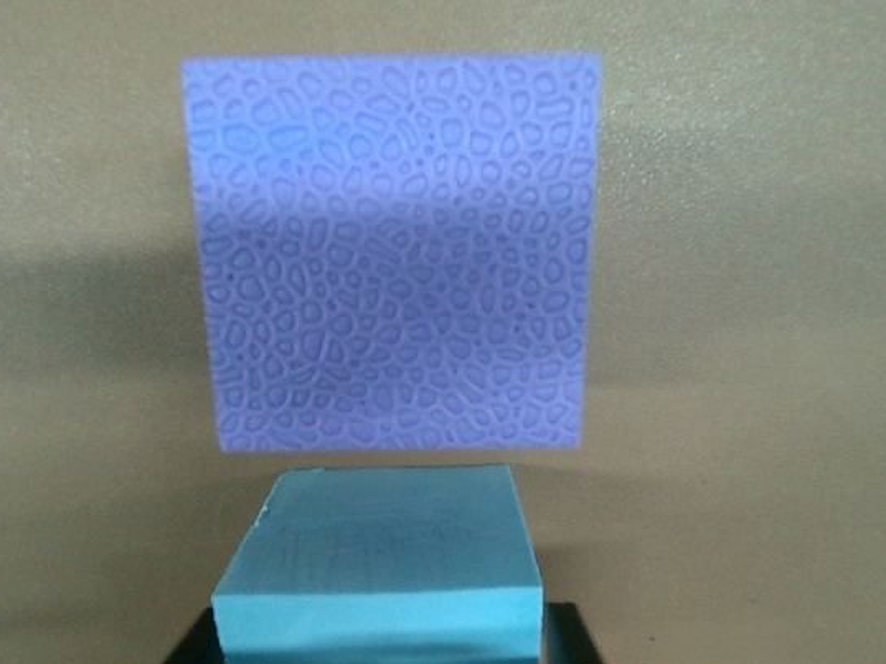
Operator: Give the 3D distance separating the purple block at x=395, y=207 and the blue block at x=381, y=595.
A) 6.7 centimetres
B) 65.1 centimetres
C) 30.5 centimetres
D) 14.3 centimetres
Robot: A
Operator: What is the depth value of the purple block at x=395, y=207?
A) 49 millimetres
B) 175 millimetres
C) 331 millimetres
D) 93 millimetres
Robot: D
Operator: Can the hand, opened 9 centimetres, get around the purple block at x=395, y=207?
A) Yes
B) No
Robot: A
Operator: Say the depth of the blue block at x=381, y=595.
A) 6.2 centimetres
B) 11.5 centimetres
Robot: B
